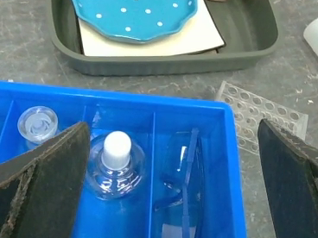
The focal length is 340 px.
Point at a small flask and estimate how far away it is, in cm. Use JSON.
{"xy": [37, 123], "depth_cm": 34.3}
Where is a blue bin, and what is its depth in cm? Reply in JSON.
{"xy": [70, 90], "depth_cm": 37.9}
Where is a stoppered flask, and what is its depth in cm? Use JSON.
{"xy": [115, 161], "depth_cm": 34.0}
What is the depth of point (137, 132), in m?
0.45
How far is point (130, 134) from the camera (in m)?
0.45
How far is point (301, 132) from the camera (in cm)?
46.5
